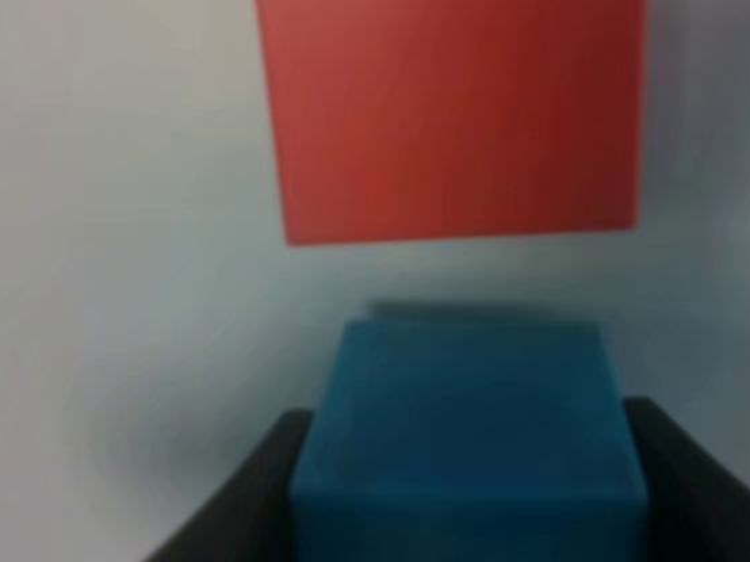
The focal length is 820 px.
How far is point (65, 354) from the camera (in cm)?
14.5
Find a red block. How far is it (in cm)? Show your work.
Location: (455, 53)
Edges: (268, 77), (641, 77)
Span in the image = 641 - 268 = 373 px
Actual span ≈ 4.7 cm
Depth = focal length · actual span / span in the image = 820 · 4.7 / 373 = 10.3 cm
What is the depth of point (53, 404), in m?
0.148
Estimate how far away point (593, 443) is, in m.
0.111
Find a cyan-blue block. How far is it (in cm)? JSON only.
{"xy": [455, 486], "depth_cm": 10.4}
